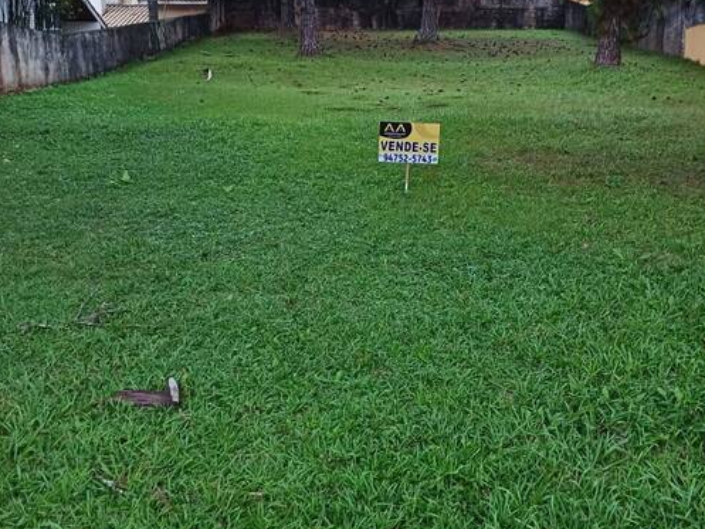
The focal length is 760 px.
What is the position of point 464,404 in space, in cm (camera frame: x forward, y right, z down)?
(252, 37, 46)

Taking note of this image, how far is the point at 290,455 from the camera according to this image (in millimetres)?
2273

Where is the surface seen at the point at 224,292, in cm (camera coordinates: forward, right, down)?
(349, -58, 13)

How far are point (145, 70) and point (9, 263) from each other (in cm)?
1100

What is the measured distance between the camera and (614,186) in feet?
17.3

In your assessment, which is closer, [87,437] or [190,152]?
[87,437]

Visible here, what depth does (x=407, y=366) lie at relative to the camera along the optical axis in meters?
2.78

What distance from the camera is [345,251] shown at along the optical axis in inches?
158

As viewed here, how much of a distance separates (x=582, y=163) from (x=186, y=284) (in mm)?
3708

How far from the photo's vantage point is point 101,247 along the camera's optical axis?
4139 mm

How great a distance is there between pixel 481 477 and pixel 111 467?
1.07m

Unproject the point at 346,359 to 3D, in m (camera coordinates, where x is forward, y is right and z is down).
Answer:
(2.83, -0.02, 0.35)

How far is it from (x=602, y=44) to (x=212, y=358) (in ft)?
43.2

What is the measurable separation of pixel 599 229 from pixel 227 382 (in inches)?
97.8

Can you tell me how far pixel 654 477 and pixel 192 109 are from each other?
8148mm

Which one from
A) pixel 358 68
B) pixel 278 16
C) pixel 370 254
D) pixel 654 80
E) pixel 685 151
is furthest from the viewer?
pixel 278 16

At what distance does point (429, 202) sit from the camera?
4.95 metres

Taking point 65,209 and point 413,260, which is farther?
point 65,209

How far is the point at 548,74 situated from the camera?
1354 centimetres

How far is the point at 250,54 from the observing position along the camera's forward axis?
17.5 meters

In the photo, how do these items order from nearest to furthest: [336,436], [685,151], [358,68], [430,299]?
[336,436], [430,299], [685,151], [358,68]

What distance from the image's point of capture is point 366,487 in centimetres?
214

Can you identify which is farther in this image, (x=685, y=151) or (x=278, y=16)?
(x=278, y=16)
